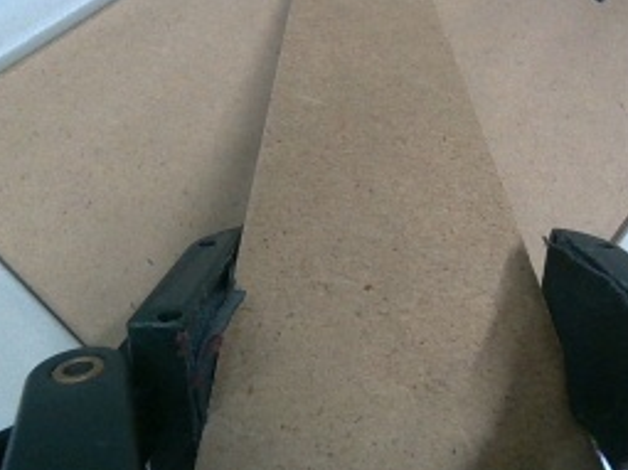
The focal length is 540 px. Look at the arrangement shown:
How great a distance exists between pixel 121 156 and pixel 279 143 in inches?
2.65

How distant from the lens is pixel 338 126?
0.114m

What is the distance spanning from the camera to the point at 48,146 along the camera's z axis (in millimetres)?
156

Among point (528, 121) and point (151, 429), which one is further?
point (528, 121)

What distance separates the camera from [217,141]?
158mm

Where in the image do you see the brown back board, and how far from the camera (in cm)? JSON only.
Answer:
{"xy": [75, 141], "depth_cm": 15.8}

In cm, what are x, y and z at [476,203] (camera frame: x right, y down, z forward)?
(3.1, -0.6, 9.9)

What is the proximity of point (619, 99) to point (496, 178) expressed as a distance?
96 mm

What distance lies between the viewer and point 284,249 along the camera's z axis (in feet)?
0.298

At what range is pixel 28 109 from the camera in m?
0.161

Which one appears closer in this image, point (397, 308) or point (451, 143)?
point (397, 308)

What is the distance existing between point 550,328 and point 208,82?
0.409 ft

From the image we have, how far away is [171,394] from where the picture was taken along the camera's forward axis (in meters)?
0.071

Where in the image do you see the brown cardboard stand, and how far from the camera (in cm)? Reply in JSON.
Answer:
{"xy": [382, 262], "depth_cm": 9.0}

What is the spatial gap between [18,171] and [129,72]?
0.043 meters

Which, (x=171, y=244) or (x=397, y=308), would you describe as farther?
(x=171, y=244)

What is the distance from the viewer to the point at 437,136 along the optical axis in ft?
0.370

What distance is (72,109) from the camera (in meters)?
0.162

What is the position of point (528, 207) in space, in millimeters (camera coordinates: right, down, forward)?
(61, -8, 149)
